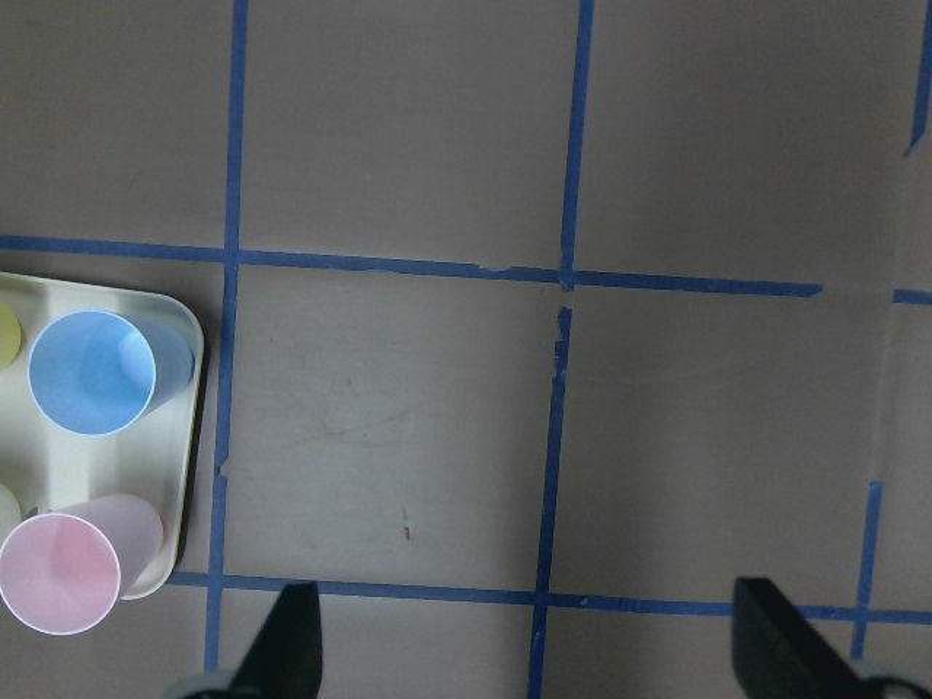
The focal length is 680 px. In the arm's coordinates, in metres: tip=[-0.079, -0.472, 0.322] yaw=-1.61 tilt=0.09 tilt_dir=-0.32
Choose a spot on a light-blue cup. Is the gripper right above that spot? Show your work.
Light-blue cup: pixel (105, 367)
Spot straight below the gripper: (480, 418)
Offset right in the picture: about -0.258 m
Offset up in the picture: about 0.044 m
Picture right, in the arm's axes = (cos(yaw), sin(yaw)) = (cos(-1.61), sin(-1.61)) = (-0.039, -0.999)
Picture up, in the arm's axes = (-sin(yaw), cos(yaw)) = (0.999, -0.039)
Move = offset right * picture right + offset up * picture up = -0.258 * (-0.039, -0.999) + 0.044 * (0.999, -0.039) = (0.054, 0.256) m
New position = tip + move = (-0.079, -0.472) + (0.054, 0.256) = (-0.025, -0.216) m
Distance to move = sqrt(0.054^2 + 0.256^2) = 0.262 m
Lined up (within 0.02 m)? 0.262 >= 0.02, so no
